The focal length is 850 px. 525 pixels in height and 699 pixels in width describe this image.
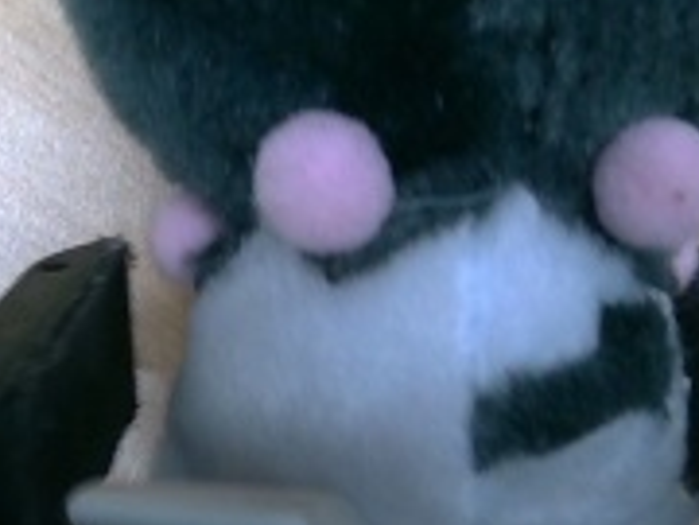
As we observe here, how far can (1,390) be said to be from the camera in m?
0.063

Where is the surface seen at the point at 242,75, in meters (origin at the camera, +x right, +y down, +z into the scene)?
(-0.007, -0.013, 0.058)

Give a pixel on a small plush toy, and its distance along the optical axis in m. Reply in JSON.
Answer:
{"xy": [432, 192], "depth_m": 0.061}

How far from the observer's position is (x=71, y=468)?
73mm

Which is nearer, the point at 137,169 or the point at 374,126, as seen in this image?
the point at 374,126

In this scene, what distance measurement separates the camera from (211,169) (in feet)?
0.202

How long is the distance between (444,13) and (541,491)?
36mm

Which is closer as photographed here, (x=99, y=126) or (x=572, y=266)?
(x=572, y=266)

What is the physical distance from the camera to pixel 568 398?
0.065 meters

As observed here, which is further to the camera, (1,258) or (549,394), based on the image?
(1,258)

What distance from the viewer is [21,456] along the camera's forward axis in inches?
2.49

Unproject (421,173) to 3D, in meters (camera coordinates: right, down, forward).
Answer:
(0.005, -0.006, 0.060)

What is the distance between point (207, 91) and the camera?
59 mm

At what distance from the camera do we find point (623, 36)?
64mm

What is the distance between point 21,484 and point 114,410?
23 millimetres

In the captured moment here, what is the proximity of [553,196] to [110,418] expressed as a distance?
0.048 meters

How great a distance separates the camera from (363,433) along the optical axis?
0.182 ft

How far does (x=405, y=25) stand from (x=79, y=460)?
1.85 inches
